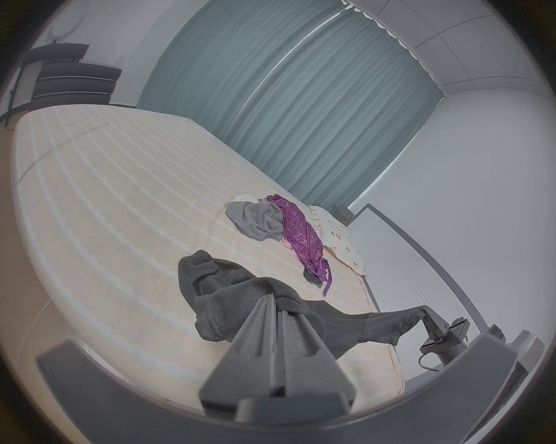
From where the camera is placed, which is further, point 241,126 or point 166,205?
point 241,126

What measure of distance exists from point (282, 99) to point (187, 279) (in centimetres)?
176.3

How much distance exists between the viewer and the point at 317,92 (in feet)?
4.036

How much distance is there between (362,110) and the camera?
1.254 metres

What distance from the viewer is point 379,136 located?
1.352 m

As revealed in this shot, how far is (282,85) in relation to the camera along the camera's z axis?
48.38 inches

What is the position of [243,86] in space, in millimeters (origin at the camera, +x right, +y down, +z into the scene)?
(-372, -1466, 1255)

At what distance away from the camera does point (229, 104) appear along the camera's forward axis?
4.439 feet

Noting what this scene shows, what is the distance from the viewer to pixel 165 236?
294mm

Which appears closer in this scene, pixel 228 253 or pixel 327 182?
pixel 228 253

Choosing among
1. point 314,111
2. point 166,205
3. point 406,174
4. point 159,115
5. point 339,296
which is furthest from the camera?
point 314,111

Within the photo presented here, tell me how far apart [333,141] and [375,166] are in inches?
23.01

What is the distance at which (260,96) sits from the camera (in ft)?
4.273

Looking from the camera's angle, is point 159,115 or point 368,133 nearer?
point 159,115

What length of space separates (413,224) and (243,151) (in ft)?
5.736

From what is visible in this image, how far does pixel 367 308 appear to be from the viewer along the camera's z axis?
67.1 centimetres

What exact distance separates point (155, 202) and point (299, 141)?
152.0cm

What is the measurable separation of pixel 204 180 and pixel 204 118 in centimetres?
146.2

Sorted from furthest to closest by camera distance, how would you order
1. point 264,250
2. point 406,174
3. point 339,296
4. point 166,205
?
point 406,174 → point 339,296 → point 264,250 → point 166,205

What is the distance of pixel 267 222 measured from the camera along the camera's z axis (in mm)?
516

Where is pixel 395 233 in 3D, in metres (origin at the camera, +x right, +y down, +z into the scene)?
(0.864, 0.089, 0.925)

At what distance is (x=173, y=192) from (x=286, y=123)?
144.7 cm

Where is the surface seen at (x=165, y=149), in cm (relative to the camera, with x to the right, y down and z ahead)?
(-49.5, -32.1, 52.7)
